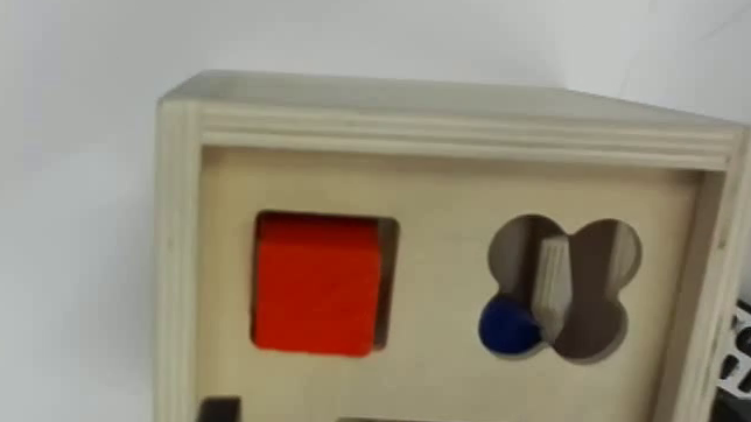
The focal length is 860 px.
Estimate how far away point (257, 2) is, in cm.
31.0
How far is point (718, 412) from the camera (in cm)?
15.6
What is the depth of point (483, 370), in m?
0.222
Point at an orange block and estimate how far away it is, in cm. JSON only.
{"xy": [318, 290], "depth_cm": 20.3}
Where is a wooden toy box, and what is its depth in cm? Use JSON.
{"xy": [442, 375], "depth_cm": 22.1}
